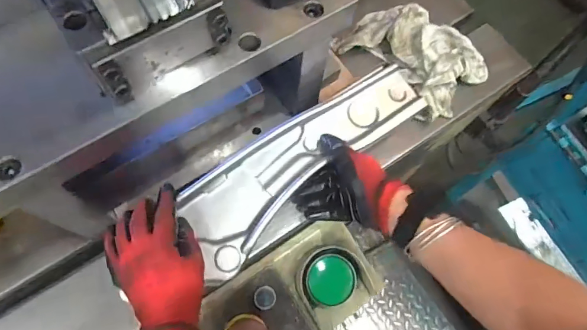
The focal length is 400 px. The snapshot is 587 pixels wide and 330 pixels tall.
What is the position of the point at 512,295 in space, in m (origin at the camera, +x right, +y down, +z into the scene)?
(0.179, 0.107, 0.330)

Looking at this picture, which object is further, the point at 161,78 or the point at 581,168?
the point at 581,168

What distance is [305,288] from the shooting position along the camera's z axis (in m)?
0.54

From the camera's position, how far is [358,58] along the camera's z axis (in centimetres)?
67.4

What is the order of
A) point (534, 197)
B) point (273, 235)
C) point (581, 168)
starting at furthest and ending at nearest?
point (534, 197) > point (581, 168) > point (273, 235)

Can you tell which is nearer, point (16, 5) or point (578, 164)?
point (16, 5)

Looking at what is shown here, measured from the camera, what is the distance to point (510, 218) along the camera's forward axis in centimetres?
147.4

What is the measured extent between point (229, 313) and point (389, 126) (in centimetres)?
32.5

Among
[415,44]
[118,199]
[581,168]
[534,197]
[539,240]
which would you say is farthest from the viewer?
[539,240]

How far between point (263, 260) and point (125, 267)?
19.3cm

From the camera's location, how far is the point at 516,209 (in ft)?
4.74

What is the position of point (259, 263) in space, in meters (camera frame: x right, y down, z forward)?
(-0.047, 0.135, 0.553)

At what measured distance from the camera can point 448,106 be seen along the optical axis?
0.64m

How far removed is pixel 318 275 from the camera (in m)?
0.61

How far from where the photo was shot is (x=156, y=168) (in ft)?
1.69

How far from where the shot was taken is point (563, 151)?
0.80 metres

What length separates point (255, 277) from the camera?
554mm

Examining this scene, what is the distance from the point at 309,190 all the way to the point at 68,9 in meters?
0.34

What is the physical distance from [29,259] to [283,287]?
33.3 centimetres

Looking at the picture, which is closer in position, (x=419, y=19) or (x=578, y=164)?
(x=419, y=19)

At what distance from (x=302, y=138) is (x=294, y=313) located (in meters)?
0.24

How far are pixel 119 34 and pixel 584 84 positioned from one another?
0.76m

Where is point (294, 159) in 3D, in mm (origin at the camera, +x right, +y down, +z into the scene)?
(2, -7, 517)
